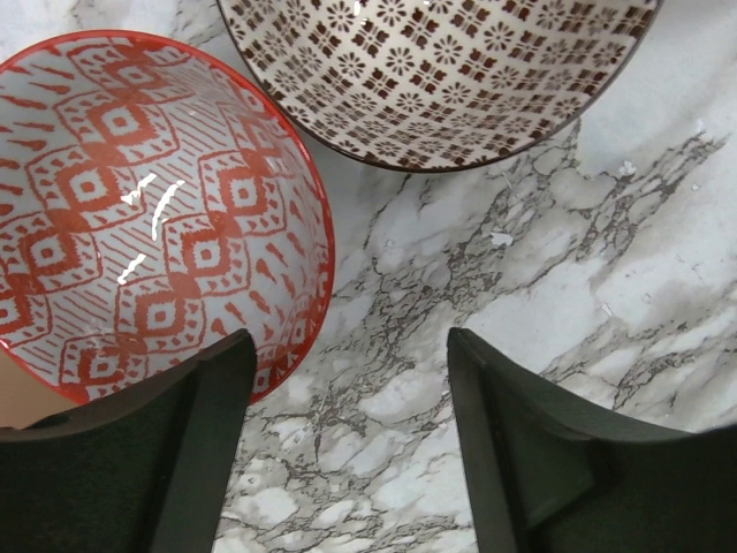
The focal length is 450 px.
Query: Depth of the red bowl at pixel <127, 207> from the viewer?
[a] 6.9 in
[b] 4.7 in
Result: [a] 6.9 in
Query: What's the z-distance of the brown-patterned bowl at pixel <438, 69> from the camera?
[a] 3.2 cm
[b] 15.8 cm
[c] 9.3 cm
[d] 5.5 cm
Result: [b] 15.8 cm
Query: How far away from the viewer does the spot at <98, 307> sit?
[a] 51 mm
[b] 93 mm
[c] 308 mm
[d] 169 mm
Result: [d] 169 mm
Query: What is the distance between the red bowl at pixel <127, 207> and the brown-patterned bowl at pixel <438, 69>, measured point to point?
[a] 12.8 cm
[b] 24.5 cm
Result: [a] 12.8 cm
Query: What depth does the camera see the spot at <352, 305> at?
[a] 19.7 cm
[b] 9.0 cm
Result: [a] 19.7 cm
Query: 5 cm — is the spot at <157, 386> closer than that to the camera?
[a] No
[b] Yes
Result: [a] No
